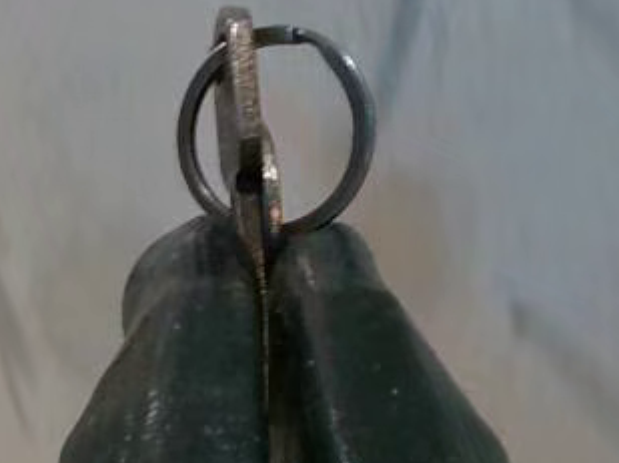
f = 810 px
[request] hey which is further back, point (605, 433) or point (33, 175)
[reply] The farther one is point (33, 175).
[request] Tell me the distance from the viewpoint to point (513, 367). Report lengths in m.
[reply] Looks like 0.132 meters.
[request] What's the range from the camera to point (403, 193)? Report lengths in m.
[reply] Approximately 0.135 meters.
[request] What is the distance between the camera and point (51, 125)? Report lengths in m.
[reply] Its depth is about 0.204 meters.
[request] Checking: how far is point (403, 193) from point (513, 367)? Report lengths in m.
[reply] Roughly 0.033 meters.
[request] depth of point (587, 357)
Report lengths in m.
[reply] Close to 0.123 meters.
